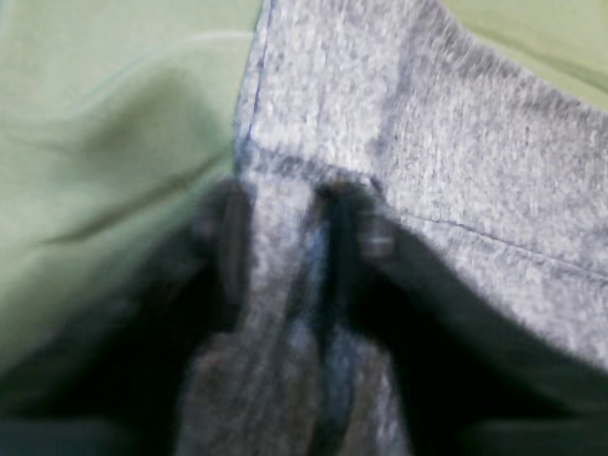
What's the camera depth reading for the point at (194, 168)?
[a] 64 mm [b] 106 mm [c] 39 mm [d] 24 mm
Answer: b
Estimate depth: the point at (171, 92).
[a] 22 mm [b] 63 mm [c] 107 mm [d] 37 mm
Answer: c
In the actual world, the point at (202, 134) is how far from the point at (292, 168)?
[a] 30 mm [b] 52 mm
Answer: a
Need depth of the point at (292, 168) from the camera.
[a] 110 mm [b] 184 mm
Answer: a
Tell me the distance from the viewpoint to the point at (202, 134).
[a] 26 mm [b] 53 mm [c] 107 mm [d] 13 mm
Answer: c
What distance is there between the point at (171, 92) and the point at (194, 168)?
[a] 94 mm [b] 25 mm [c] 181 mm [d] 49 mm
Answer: b
